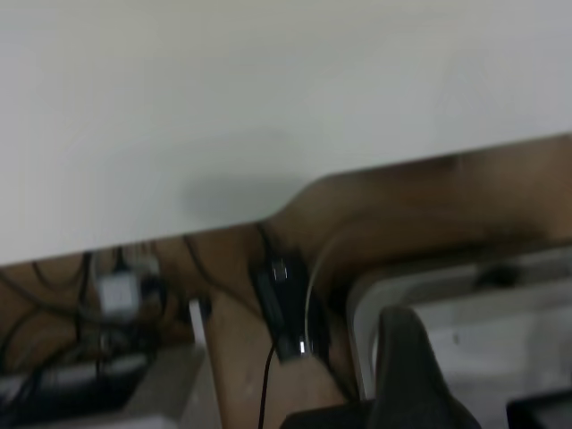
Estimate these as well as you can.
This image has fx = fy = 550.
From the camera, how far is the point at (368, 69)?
Approximately 41.4 centimetres.
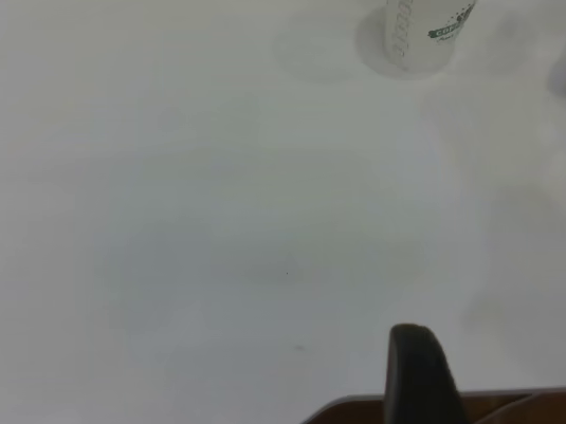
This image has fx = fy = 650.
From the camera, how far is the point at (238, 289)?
Approximately 50.1 centimetres.
